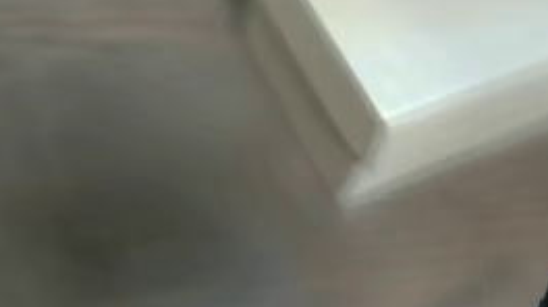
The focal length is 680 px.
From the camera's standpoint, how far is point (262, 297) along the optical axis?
1.182 feet

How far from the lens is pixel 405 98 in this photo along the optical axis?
307 millimetres

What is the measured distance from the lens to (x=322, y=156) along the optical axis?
0.38 metres

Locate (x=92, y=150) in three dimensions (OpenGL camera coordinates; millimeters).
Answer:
(-105, 2, -385)

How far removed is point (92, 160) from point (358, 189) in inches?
5.91

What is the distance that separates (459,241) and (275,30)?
156mm

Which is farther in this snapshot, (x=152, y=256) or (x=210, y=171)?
(x=210, y=171)

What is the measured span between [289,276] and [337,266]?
0.087 feet

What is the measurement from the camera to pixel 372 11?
33.0 centimetres

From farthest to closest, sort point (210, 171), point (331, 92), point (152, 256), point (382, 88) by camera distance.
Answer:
1. point (210, 171)
2. point (152, 256)
3. point (331, 92)
4. point (382, 88)

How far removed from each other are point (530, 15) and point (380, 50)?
8.4cm

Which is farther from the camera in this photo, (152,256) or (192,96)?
(192,96)

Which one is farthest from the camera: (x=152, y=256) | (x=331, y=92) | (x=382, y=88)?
(x=152, y=256)

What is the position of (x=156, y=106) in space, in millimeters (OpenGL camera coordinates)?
(-71, 29, -404)

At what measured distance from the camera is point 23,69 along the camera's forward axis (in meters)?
0.40

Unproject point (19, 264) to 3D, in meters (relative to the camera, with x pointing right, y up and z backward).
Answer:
(-0.132, -0.057, -0.349)

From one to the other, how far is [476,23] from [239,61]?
153 mm

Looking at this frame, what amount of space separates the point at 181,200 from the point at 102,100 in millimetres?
81

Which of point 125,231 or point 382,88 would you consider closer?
point 382,88

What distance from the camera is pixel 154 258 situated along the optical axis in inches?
14.21

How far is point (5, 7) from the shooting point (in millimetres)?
423

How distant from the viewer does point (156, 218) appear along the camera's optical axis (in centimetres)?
37.1

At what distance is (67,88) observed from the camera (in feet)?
1.32
